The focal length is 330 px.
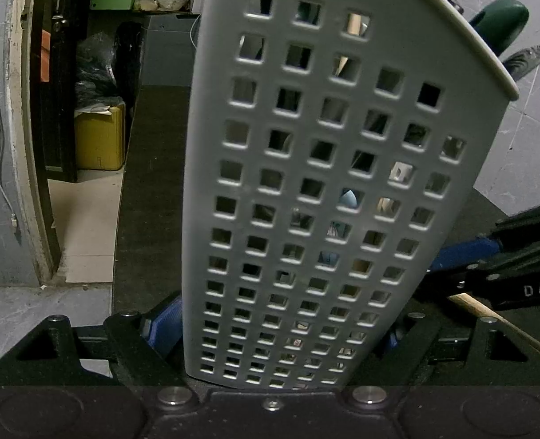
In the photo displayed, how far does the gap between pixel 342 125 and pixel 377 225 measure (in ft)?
0.089

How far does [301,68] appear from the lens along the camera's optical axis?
0.064 meters

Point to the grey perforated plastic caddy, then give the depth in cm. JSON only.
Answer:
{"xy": [314, 180], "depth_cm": 7.7}

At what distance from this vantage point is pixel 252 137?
71 mm

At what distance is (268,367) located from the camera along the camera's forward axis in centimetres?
12.0

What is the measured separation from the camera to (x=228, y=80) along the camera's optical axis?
0.212 ft

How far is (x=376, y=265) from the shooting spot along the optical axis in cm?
8.7

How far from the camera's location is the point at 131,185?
25.8 cm

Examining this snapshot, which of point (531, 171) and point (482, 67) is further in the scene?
point (531, 171)

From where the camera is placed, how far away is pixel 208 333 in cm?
11.1

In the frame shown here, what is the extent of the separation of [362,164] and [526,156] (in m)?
0.456

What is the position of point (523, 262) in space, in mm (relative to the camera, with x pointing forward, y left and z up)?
(150, -147, -25)

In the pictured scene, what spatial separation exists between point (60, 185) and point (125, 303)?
5.381 feet

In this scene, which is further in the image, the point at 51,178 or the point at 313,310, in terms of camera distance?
the point at 51,178

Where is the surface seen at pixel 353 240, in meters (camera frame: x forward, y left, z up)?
(0.083, -0.021, -0.005)

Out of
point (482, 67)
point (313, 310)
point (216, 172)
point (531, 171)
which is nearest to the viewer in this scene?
point (482, 67)

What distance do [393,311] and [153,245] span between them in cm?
15.5

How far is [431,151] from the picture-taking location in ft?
0.221
